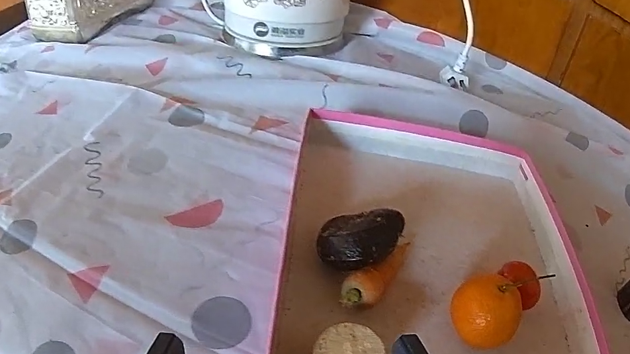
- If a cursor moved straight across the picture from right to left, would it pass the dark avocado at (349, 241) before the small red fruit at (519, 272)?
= no
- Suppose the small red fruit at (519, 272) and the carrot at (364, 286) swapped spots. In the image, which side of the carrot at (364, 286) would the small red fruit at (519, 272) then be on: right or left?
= left
